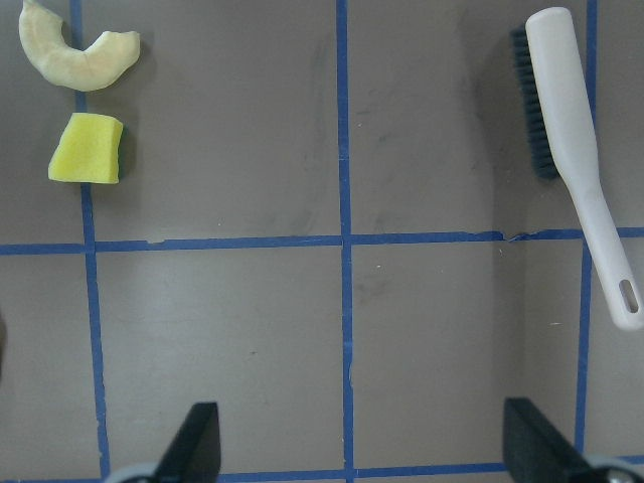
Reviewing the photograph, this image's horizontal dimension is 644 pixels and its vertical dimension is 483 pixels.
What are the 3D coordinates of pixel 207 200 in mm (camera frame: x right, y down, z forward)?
(-114, -36, 443)

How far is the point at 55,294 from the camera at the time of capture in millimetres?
448

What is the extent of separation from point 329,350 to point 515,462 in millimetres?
332

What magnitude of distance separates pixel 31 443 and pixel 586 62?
2.156 ft

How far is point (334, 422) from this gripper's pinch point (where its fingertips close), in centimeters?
33.4

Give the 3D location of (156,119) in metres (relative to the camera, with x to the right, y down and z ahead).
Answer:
(-0.160, -0.111, 0.435)

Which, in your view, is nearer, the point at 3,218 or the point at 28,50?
the point at 28,50

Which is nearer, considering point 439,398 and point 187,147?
point 187,147

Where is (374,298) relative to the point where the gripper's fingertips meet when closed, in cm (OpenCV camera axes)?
(3.5, -0.1, 29.7)

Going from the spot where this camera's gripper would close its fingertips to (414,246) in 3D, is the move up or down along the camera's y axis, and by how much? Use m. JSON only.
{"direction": "up", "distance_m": 0.053}

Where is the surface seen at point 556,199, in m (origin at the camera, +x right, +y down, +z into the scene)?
(0.223, -0.038, 0.452)

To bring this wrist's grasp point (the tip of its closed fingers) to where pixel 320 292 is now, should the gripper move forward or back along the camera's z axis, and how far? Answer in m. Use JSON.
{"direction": "forward", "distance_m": 0.295}

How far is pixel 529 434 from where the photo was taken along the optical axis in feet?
0.415

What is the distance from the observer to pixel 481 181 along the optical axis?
44.8 centimetres

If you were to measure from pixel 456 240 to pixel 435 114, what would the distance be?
123mm

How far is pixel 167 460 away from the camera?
0.111m

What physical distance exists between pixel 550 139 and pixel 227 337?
34.8 centimetres

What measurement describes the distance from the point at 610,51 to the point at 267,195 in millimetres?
353

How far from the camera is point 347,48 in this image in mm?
431

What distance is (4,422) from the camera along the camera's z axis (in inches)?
18.08

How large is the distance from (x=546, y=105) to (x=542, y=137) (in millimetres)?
53

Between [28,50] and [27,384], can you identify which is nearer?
[28,50]

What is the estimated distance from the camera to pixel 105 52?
40.0cm

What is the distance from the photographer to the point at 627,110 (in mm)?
445

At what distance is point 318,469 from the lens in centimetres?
47.4
